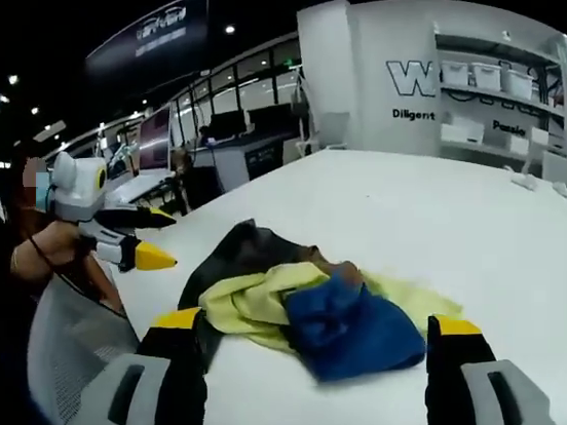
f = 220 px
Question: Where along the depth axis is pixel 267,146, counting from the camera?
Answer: 2.4m

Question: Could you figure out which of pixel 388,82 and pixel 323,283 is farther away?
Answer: Pixel 388,82

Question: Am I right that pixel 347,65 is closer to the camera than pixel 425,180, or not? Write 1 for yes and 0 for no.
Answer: 0

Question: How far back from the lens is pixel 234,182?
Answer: 2.4m

